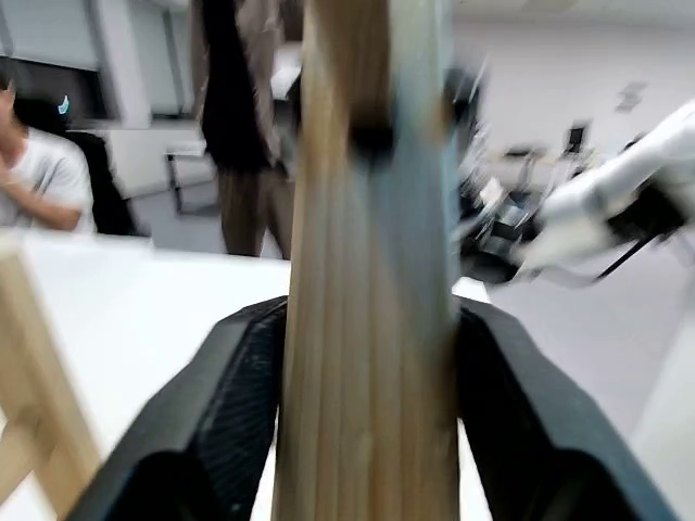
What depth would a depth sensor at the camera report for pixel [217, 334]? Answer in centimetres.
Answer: Approximately 7.1 centimeters.
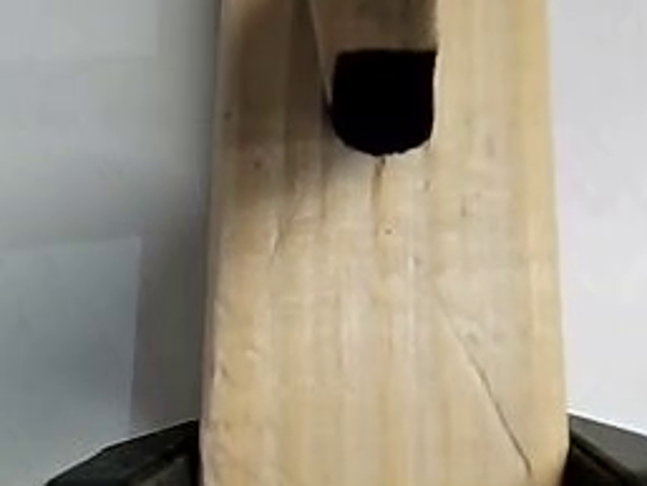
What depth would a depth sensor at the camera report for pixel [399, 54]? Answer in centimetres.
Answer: Approximately 8.1 centimeters.
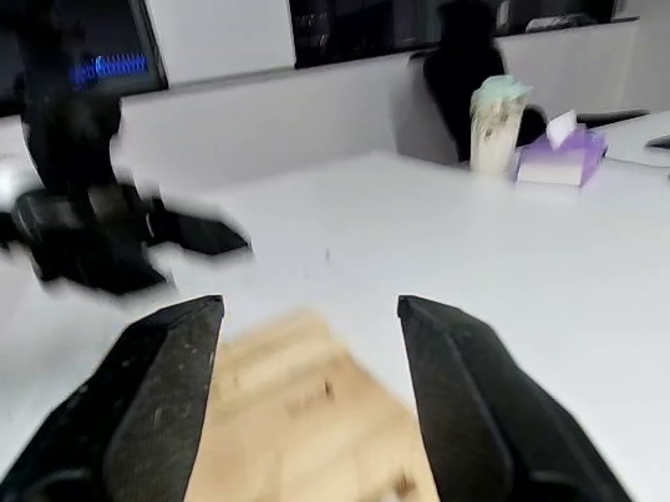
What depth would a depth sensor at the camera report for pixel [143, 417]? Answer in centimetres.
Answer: Approximately 5.7 centimeters.
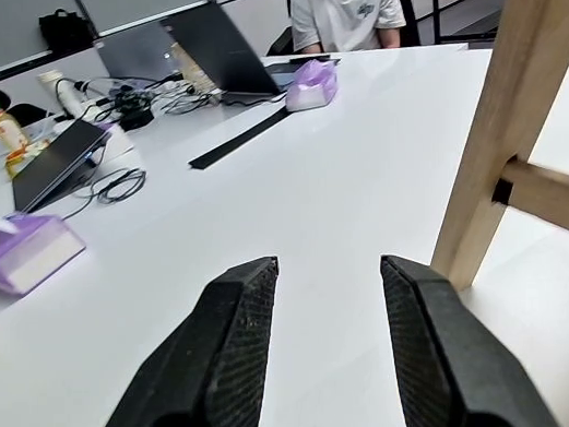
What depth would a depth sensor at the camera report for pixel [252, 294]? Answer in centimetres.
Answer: Approximately 7.5 centimeters.
